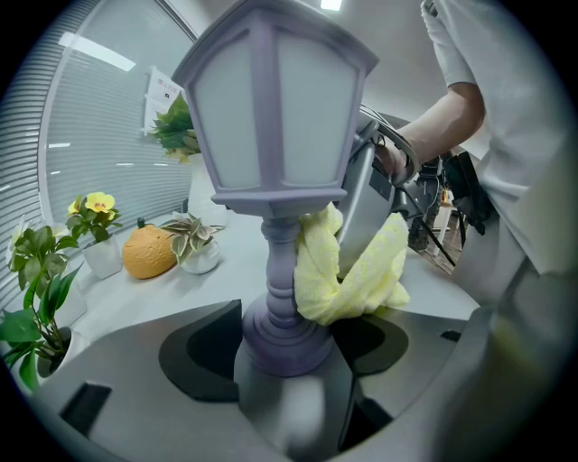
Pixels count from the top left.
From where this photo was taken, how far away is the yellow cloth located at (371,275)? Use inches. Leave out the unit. 2.2
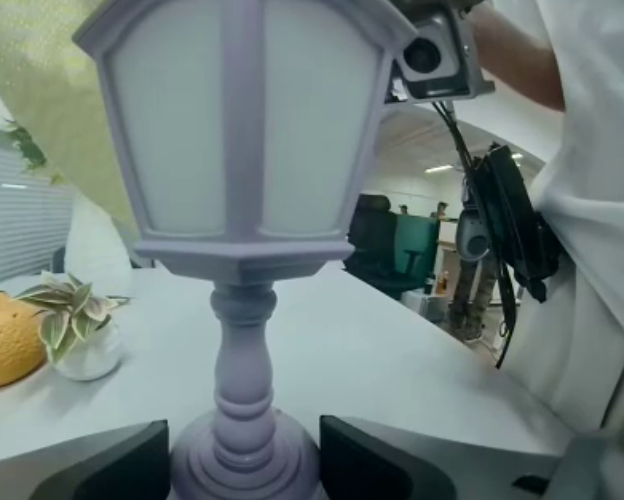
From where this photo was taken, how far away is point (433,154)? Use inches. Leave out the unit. 143.6
